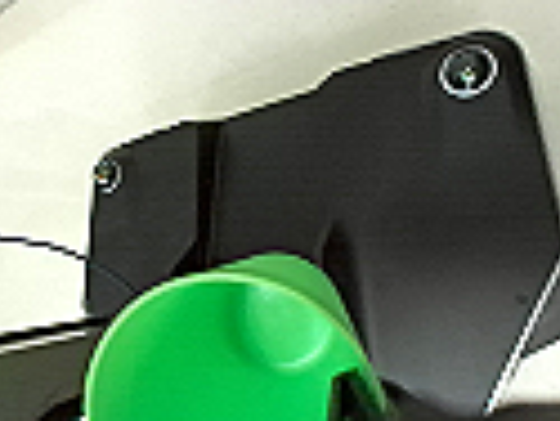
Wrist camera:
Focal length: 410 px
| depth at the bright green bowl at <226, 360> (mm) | 182 |
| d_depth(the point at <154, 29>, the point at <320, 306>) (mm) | 923 |
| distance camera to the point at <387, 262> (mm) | 412 |
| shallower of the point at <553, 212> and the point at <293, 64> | point at <553, 212> |
